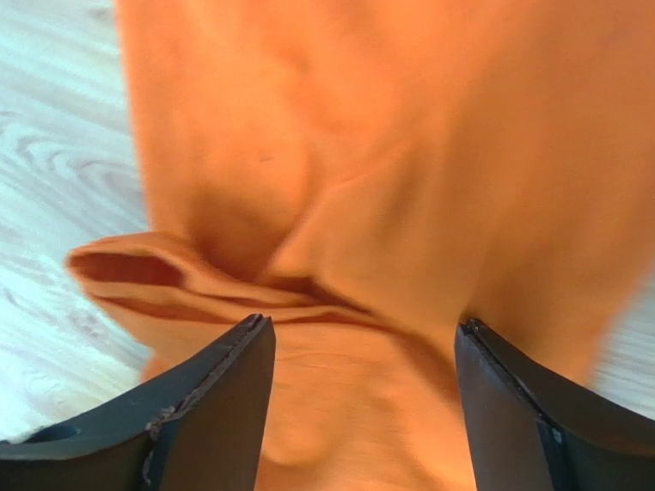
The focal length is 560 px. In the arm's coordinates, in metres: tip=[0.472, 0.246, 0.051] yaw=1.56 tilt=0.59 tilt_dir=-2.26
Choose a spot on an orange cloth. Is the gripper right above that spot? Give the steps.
Orange cloth: at (441, 126)
Where the gripper would land: (394, 286)
Gap right in the picture ≈ 0.010 m
Gap up in the picture ≈ 0.049 m
Picture right, in the arm's axes = (cos(yaw), sin(yaw)) = (cos(1.56), sin(1.56)) = (0.011, 1.000)
Picture up, in the arm's axes = (-sin(yaw), cos(yaw)) = (-1.000, 0.011)
Move = gap right × picture right + gap up × picture up = 0.010 × (0.011, 1.000) + 0.049 × (-1.000, 0.011) = (-0.049, 0.011) m
Target = tip + move = (0.472, 0.246) + (-0.049, 0.011) = (0.423, 0.257) m
Length of the move = √((-0.049)² + 0.011²) = 0.050 m
Lined up (within 0.02 m)? 0.050 ≥ 0.02, so no
